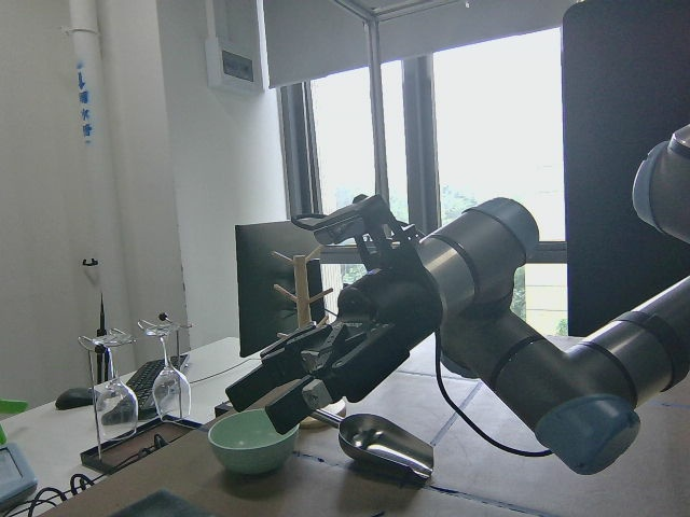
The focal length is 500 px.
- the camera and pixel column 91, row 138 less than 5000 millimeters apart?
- yes
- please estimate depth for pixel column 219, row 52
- In this image, the depth of pixel column 219, row 52 is roughly 279.9 centimeters.
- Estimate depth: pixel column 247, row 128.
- In this image, the depth of pixel column 247, row 128 is roughly 304.8 centimeters.
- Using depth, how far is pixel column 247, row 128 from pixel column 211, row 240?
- Pixel column 247, row 128 and pixel column 211, row 240 sit about 77.0 centimeters from each other.
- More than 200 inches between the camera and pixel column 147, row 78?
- no
